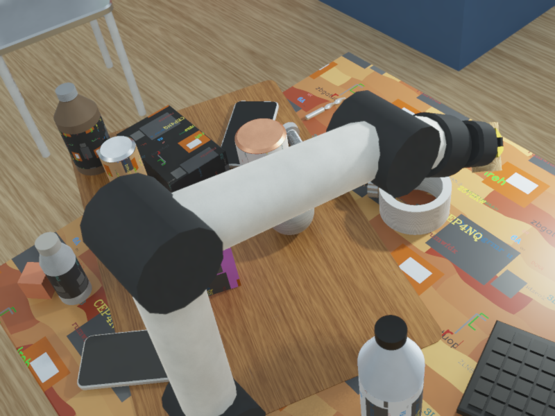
- Given the spot at (168, 223) and the spot at (280, 93), return the one closer to the camera.
- The spot at (168, 223)
- please estimate depth for the spot at (523, 209)
Measure in m.
- 0.947 meters
- Which has the larger depth value, the spot at (407, 222) or the spot at (52, 212)?
- The spot at (52, 212)
- Find the distance between the bottle located at (80, 129) and the camera. Measure in m.
- 1.037 meters
- Using depth, how far is the spot at (280, 93) from the bottle located at (80, 129) in m?
- 0.353 meters
- Judging from the image, how far is the spot at (168, 145) from the spot at (523, 209) in m?
- 0.528 meters
- What's the camera's distance to the spot at (168, 145) in m?
- 1.037 meters
- how far away is the spot at (407, 222) from the spot at (168, 223)
Measure in m.
- 0.532 meters
